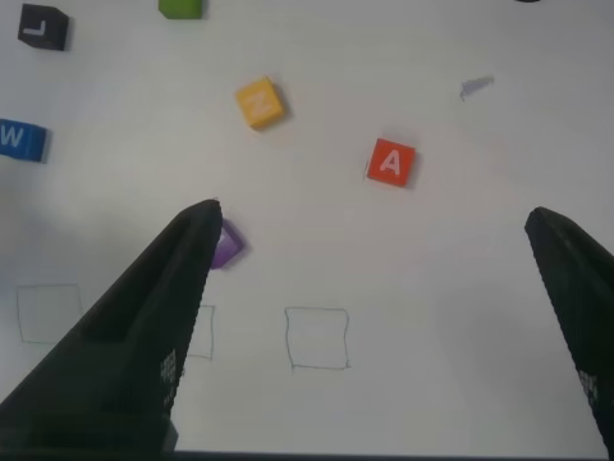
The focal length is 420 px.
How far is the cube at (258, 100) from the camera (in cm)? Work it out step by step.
Real size ≈ 3.3 cm
Endpoints: (251, 85), (270, 123)
Size in pixels = √((270 − 251)² + (123 − 85)²) = 42 px
Depth = focal length × real size / size in pixels = 420 × 3.3 / 42 = 33.0 cm
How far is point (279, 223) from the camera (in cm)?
33.5
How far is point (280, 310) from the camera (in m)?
0.334
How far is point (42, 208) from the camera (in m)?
0.350
